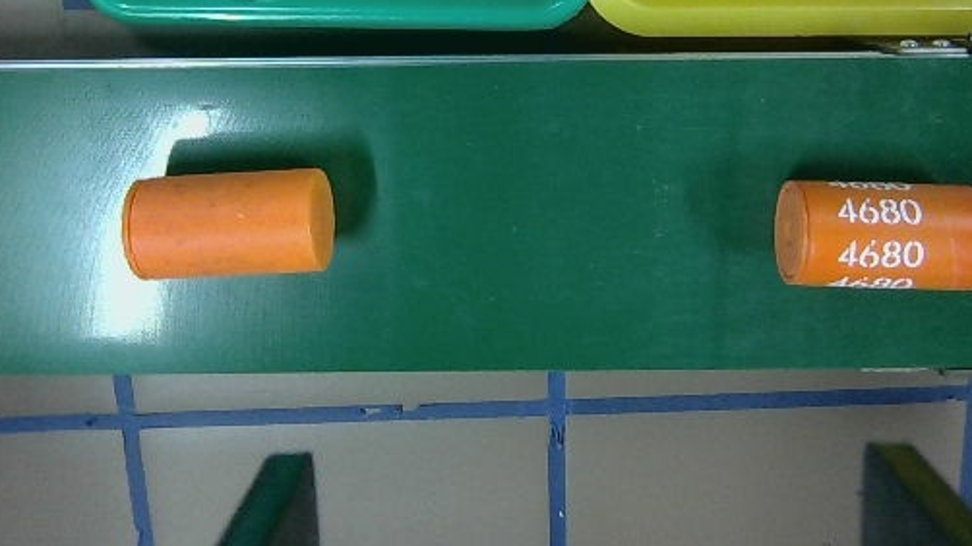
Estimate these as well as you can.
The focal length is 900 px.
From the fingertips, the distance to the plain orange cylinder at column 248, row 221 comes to 26 centimetres.
